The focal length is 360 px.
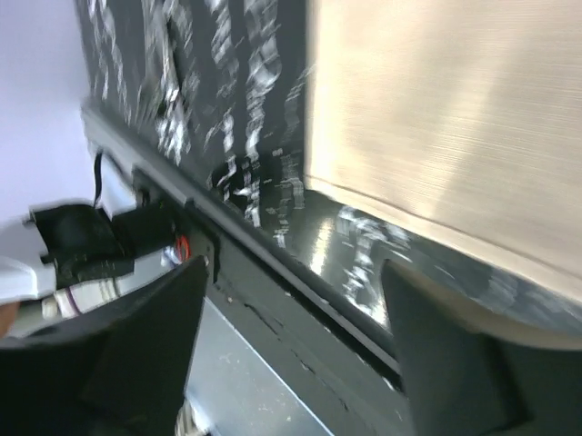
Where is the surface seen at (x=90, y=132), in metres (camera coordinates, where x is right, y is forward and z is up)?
(-0.345, 0.597, 0.152)

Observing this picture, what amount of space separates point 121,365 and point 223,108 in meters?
0.263

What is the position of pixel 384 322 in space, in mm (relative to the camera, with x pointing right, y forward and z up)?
(64, 253, -72)

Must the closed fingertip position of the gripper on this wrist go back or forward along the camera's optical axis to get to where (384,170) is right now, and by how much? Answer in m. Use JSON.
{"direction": "forward", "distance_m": 0.059}

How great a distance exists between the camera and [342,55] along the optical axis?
0.205 meters

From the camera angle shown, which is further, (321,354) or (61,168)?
(61,168)

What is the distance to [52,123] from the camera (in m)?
0.580

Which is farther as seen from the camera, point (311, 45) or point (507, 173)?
point (311, 45)

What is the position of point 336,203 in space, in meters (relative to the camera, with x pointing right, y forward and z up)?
(0.029, 0.249, 0.013)

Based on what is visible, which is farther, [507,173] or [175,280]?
[507,173]

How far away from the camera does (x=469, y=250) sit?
0.604 feet

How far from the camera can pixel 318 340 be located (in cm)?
31.6

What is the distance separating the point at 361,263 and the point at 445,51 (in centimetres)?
14.1

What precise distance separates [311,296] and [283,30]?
0.687 feet

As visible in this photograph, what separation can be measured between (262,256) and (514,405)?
0.296 m

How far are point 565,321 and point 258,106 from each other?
23.2 cm

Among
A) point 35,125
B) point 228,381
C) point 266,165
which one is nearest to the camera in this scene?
point 266,165

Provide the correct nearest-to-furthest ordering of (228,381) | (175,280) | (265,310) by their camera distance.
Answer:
(175,280)
(265,310)
(228,381)

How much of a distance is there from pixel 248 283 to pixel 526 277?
0.856 feet

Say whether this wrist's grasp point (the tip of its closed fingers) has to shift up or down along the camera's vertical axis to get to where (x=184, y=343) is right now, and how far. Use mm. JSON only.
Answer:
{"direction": "down", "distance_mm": 23}

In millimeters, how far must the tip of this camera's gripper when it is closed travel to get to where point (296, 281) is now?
175

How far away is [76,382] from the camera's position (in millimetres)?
63

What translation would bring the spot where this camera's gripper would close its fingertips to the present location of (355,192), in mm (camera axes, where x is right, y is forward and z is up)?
(41, 82, 39)

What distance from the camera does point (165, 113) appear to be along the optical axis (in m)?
0.385

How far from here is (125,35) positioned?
1.284 feet

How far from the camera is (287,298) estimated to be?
0.330m

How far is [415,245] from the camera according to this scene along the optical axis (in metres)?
0.214
